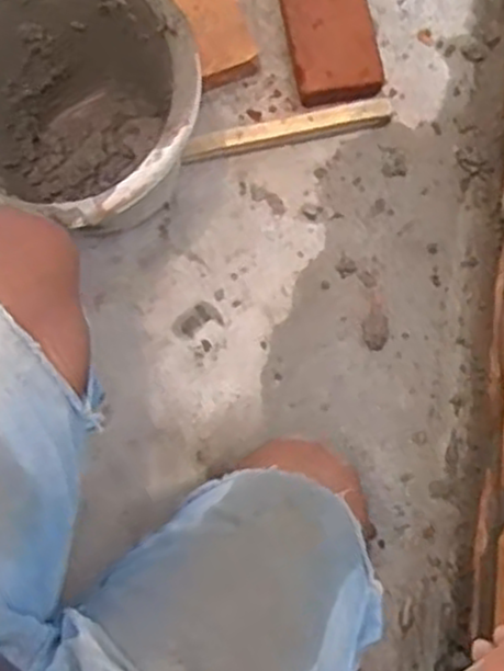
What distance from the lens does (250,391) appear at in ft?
2.719

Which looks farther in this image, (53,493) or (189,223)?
(189,223)

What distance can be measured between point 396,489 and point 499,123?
39.8 centimetres

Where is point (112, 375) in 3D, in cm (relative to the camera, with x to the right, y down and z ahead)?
(-13.5, 3.9, 83.1)

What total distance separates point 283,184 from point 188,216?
106mm

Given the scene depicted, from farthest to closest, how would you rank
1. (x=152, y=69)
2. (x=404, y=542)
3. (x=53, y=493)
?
(x=152, y=69) → (x=404, y=542) → (x=53, y=493)

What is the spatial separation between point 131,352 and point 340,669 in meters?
0.357

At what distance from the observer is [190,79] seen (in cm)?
70.3

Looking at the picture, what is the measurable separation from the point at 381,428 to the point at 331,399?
0.181 ft

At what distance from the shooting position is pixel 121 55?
0.857 meters

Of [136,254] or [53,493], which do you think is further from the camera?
[136,254]

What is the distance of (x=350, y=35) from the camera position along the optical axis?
900 millimetres

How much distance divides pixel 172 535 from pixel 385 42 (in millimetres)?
597

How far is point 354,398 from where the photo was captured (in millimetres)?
829

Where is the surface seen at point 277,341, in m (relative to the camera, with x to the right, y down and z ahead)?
(0.025, 0.006, 0.841)

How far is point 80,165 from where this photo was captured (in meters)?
0.863

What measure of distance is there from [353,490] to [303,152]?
379mm

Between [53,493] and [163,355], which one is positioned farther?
[163,355]

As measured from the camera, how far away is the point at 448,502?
2.640 ft

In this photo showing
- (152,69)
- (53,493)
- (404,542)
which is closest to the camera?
(53,493)

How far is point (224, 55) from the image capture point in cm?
87.1

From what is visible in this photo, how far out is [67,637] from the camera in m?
0.553

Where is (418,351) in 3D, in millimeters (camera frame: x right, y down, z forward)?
(165, 16, 841)
